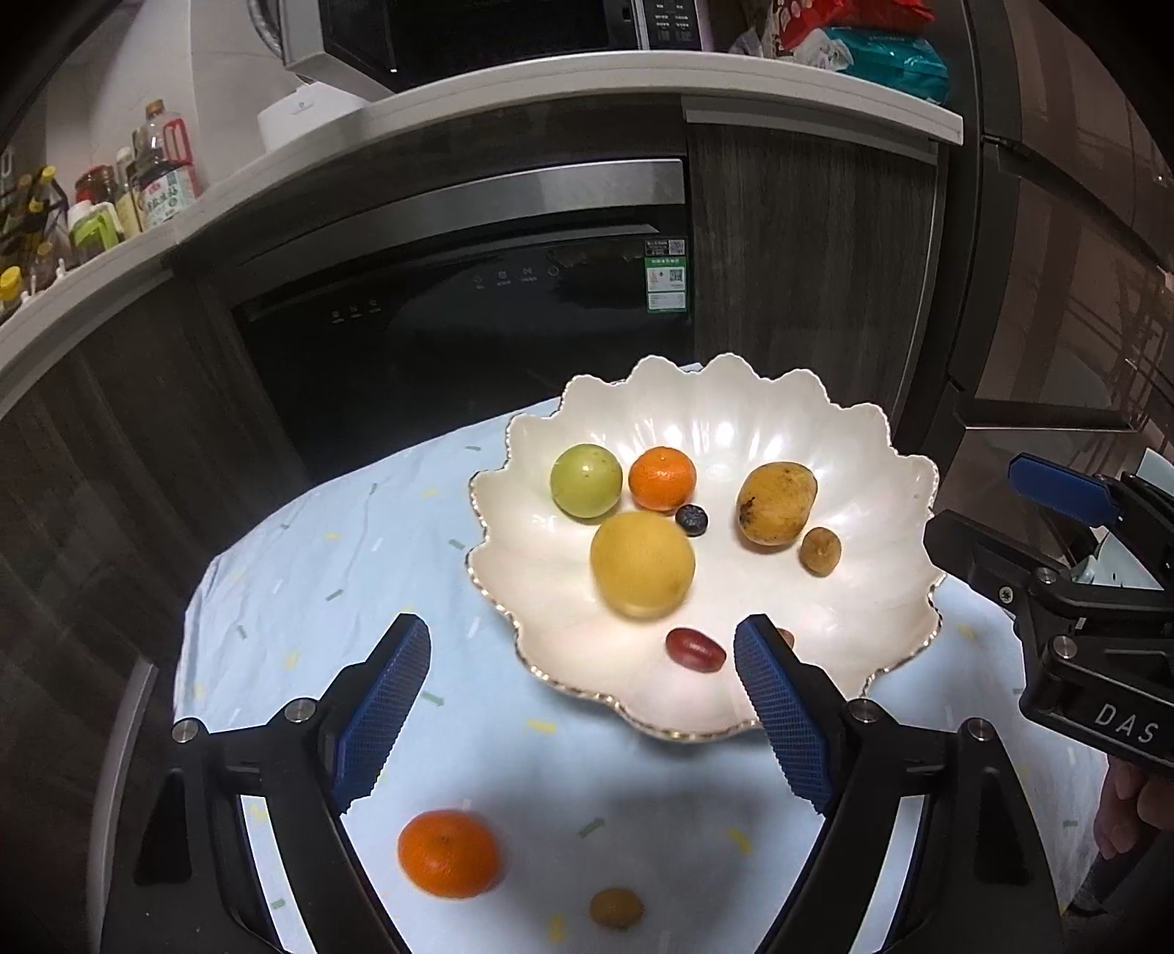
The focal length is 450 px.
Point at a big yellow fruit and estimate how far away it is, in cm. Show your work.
Pixel: (642, 558)
Endpoints: (642, 511), (642, 618)
Apparent size = 618 - 511 = 107 px
Real size: about 5.7 cm
Distance from the camera = focal length * real size / apparent size = 450 * 5.7 / 107 = 24.0 cm
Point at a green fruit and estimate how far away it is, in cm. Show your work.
Pixel: (585, 475)
Endpoints: (560, 507), (613, 454)
Apparent size = sqrt((613 - 560)^2 + (507 - 454)^2) = 75 px
Real size: about 4.9 cm
Distance from the camera = focal length * real size / apparent size = 450 * 4.9 / 75 = 29.4 cm
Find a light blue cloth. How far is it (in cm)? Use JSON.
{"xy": [588, 806], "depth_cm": 18.4}
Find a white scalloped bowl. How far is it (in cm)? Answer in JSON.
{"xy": [858, 621], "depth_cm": 21.4}
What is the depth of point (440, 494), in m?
0.355
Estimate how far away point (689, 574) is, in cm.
23.1
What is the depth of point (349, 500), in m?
0.364
